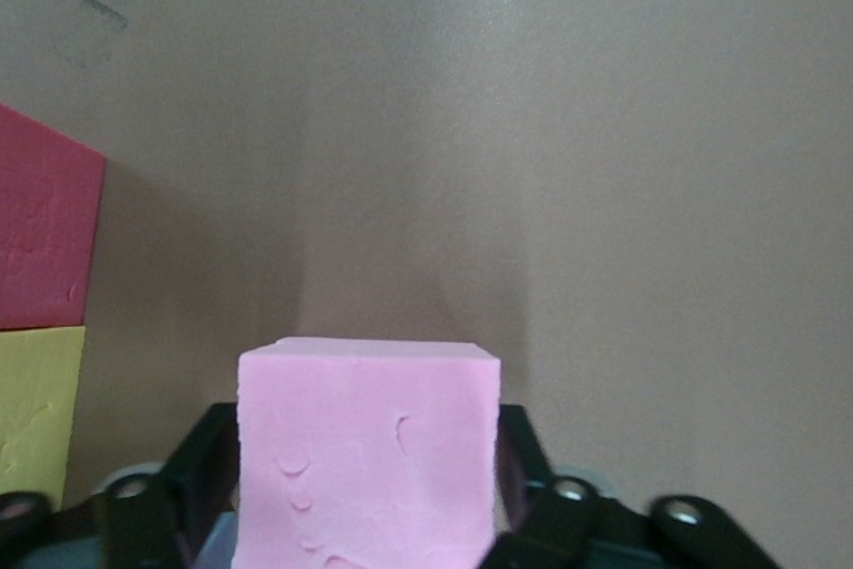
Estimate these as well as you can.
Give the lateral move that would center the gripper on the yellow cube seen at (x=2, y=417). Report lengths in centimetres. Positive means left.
9.7
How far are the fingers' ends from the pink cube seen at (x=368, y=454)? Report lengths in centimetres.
3.7
